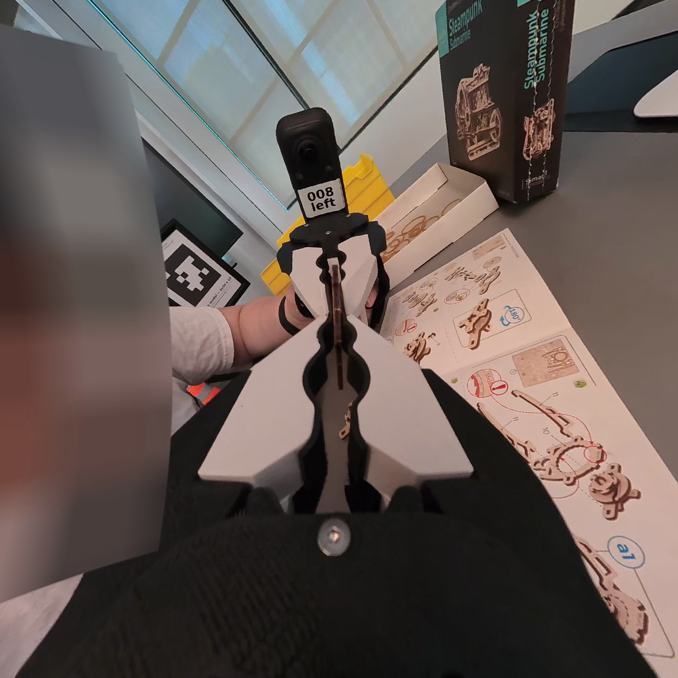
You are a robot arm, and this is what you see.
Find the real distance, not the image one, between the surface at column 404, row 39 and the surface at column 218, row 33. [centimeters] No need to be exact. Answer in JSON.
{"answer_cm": 144}
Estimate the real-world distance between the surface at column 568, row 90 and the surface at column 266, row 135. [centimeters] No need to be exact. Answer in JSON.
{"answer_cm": 282}
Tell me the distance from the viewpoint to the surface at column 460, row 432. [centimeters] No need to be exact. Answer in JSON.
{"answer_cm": 7}
